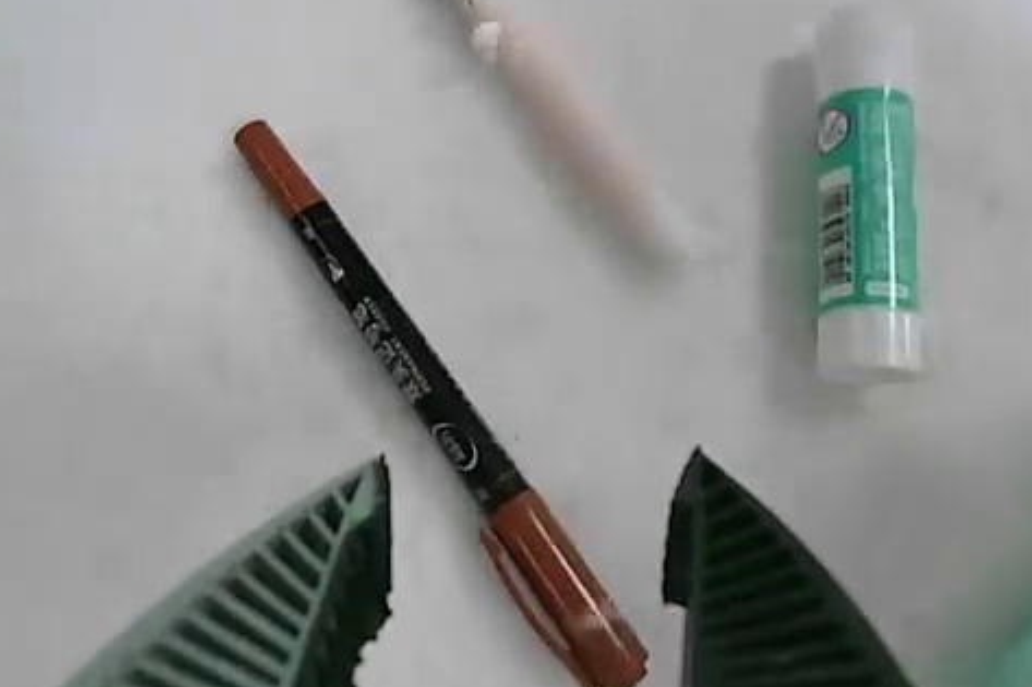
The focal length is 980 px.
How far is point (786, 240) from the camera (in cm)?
21.9
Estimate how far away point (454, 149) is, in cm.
23.3
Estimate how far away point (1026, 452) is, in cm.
20.1
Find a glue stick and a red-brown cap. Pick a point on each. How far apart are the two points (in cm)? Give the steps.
Glue stick: at (869, 262), depth ≈ 20.9 cm
Red-brown cap: at (583, 627), depth ≈ 19.7 cm
Offset across the image ≈ 9.6 cm
Depth offset = 20.9 − 19.7 = 1.2 cm
Straight-line distance = √(offset across the image² + depth offset²) = √(9.6² + 1.2²) = 9.7 cm
